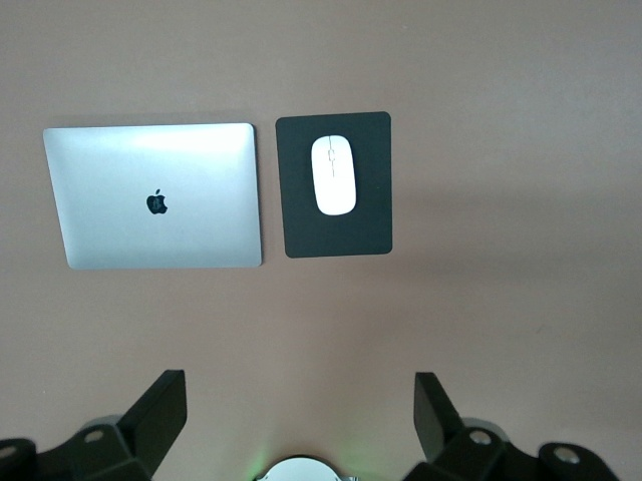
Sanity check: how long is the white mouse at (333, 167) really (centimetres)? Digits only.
11.1

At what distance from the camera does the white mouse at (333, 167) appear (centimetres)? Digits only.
54.0

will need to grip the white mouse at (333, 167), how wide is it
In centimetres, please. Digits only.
5.8

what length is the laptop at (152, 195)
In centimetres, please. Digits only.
30.4

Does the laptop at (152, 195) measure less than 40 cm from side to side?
Yes.

